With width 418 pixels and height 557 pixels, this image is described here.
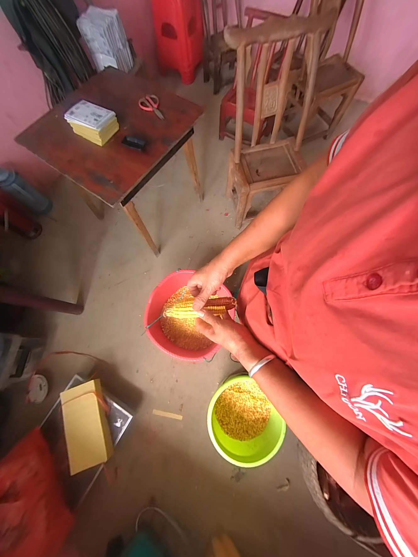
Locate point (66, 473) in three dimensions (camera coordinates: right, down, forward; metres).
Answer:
(-0.697, 0.954, 0.933)

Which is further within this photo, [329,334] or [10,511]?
[10,511]

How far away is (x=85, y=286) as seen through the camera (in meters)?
1.366

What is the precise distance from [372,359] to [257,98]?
1.303 metres

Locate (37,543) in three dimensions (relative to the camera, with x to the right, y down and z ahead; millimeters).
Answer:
(-695, 1077, 772)

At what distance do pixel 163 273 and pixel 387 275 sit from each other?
4.550 feet

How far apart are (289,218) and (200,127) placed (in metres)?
1.504

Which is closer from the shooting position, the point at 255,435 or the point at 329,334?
the point at 329,334

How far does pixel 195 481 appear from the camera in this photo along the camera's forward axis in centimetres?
102.4

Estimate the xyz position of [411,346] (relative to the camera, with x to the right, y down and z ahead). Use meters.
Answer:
(0.136, 0.045, 0.128)

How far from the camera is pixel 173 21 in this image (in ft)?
4.813

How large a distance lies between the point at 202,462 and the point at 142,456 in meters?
0.340

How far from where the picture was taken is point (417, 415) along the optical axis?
0.124 meters

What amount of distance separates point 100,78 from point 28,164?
2.748 ft

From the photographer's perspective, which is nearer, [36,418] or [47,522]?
[47,522]

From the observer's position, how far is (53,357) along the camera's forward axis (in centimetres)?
124.3

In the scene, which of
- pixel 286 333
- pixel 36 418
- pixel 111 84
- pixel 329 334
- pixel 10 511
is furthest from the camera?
pixel 36 418

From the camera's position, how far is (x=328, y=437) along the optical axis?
0.821ft

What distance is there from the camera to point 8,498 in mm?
804

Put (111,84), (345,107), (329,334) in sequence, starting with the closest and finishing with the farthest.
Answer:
(329,334)
(111,84)
(345,107)

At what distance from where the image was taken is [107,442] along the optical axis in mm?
1003

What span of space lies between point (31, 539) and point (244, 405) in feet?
3.335

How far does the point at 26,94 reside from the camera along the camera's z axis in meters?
1.153
